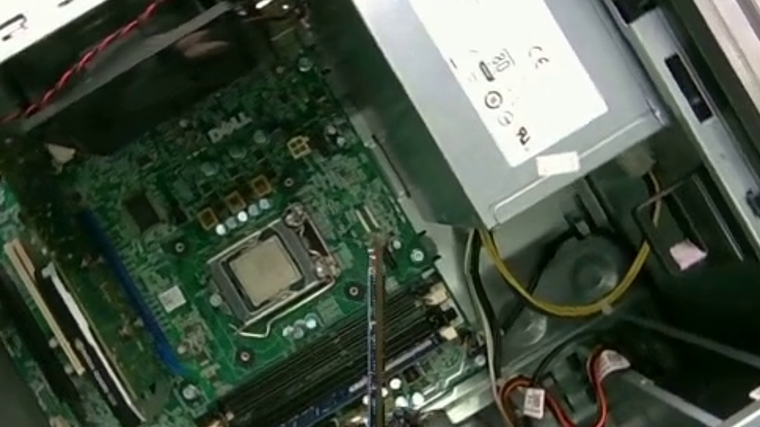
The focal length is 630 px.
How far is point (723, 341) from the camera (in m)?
0.30
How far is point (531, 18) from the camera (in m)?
0.23
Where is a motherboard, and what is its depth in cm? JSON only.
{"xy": [168, 284], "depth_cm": 36.7}
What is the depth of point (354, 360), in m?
0.36
